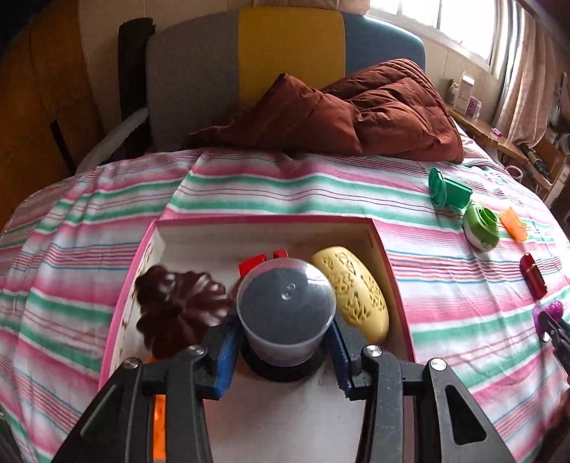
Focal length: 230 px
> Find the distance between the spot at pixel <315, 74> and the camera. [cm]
about 66.0 centimetres
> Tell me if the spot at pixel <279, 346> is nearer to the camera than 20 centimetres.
yes
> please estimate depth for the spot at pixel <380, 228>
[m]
about 0.210 metres
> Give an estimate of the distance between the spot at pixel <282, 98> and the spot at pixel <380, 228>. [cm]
about 19.6 centimetres
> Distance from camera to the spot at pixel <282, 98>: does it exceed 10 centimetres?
yes
